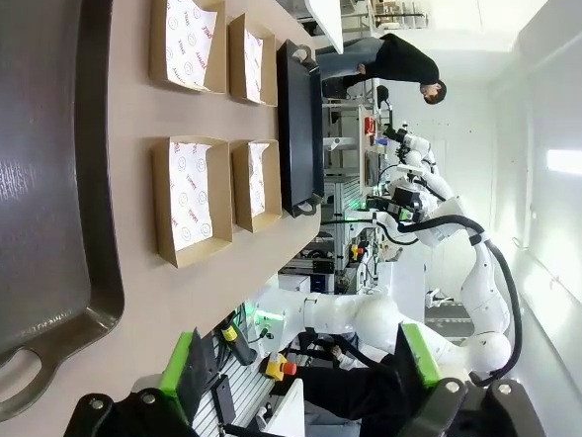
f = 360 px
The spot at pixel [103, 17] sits 251 millimetres from the camera.
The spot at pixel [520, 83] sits 3391 millimetres from the camera.
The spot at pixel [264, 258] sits 679 millimetres from the camera.
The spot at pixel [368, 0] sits 3417 millimetres from the camera.
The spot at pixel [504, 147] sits 3954 millimetres from the camera.
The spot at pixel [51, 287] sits 246 millimetres from the camera.
